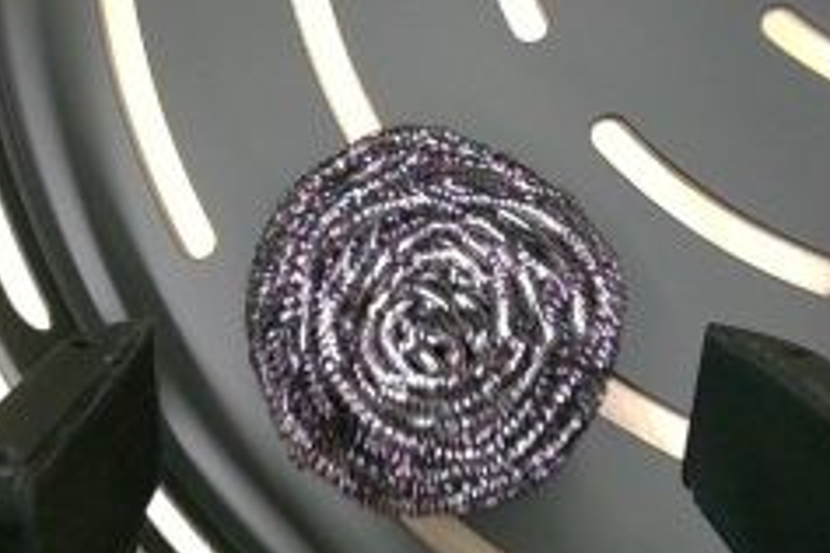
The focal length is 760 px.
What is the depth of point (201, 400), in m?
0.15
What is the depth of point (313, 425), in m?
0.12
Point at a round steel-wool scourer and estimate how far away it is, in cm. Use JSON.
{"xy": [436, 316], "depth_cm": 11.1}
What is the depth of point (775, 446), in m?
0.08
